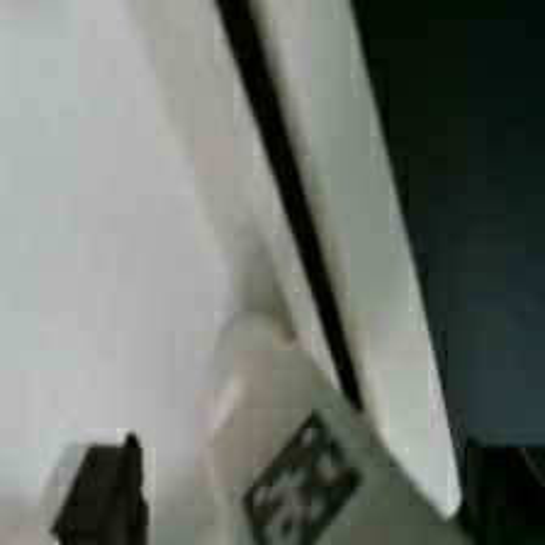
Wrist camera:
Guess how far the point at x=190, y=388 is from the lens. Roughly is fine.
About 14 cm from the camera.
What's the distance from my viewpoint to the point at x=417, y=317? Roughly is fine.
Looks like 12 cm.
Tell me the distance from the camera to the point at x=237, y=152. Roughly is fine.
Somewhere near 13 cm.
